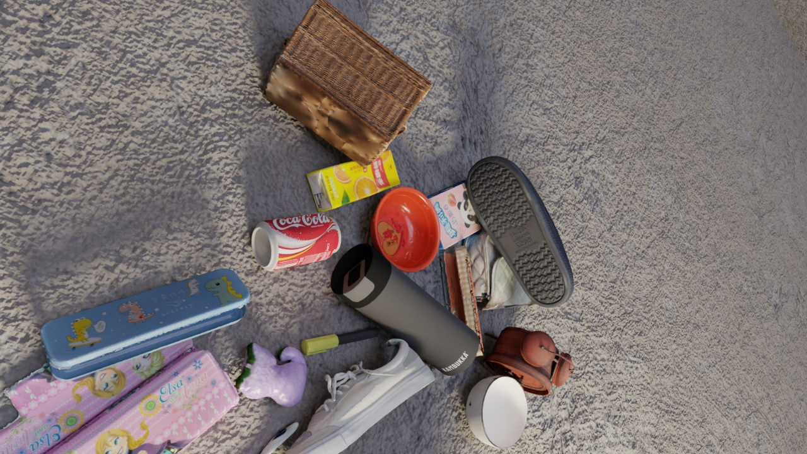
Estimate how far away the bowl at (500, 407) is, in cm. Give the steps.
Endpoints: (500, 375), (500, 448)
Physical span ≈ 12.1 cm
Apparent span = 448 - 375 = 73 px
Focal length ≈ 580 px
Distance from the camera = focal length * physical span / apparent span = 580 * 12.1 / 73 = 96.1 cm
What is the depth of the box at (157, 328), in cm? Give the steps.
Endpoints: (46, 355), (249, 293)
Physical span ≈ 22.9 cm
Apparent span = sqrt((249 - 46)^2 + (355 - 293)^2) = 212 px
Distance from the camera = focal length * physical span / apparent span = 580 * 22.9 / 212 = 62.7 cm
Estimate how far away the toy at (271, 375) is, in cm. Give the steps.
Endpoints: (235, 380), (302, 395)
Physical span ≈ 8.6 cm
Apparent span = sqrt((302 - 235)^2 + (395 - 380)^2) = 69 px
Distance from the camera = focal length * physical span / apparent span = 580 * 8.6 / 69 = 72.3 cm
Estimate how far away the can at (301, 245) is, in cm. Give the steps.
Endpoints: (251, 247), (340, 230)
Physical span ≈ 11.8 cm
Apparent span = sqrt((340 - 251)^2 + (247 - 230)^2) = 91 px
Distance from the camera = focal length * physical span / apparent span = 580 * 11.8 / 91 = 75.2 cm
